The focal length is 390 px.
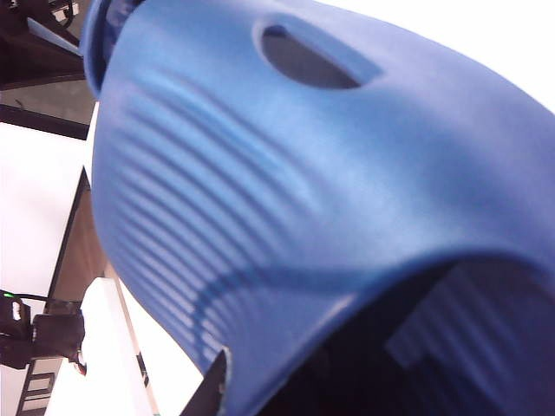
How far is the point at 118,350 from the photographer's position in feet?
1.60

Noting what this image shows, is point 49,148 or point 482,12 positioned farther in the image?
point 49,148

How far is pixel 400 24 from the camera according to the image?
0.19 metres

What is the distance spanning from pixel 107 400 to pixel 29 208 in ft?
2.58

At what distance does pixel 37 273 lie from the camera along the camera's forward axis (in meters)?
1.17

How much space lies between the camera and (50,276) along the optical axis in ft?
3.93

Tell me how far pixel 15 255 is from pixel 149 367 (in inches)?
37.83

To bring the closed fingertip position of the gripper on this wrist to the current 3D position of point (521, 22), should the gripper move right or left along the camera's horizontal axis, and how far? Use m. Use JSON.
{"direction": "right", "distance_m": 0.096}

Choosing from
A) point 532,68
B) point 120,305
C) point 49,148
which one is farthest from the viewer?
point 49,148

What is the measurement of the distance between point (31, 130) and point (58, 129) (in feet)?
0.20

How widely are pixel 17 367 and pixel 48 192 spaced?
670 mm

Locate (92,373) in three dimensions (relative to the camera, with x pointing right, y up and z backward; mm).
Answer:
(-259, -227, -541)

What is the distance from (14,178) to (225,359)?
114.1cm

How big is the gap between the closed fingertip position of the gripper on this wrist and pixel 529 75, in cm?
13.6

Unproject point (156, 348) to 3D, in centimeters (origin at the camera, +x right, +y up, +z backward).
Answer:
(-11.7, -13.2, -36.7)

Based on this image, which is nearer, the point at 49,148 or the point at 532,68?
the point at 532,68

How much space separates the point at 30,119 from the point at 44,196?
0.730 ft

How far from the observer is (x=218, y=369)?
0.09 meters

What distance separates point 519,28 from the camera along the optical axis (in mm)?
145

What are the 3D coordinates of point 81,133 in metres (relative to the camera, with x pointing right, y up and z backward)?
(-0.519, 0.188, -1.021)

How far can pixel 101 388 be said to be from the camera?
0.50 metres

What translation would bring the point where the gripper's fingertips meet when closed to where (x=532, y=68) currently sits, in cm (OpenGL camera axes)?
(9.8, 8.6, -4.5)

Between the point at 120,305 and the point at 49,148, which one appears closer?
the point at 120,305

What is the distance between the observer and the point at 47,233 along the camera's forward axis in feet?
3.70

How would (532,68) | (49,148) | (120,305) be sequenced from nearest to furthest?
(532,68) < (120,305) < (49,148)

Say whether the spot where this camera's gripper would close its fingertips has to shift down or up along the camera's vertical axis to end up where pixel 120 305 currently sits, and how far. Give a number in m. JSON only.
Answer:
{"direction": "down", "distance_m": 0.102}

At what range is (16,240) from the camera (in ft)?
3.57
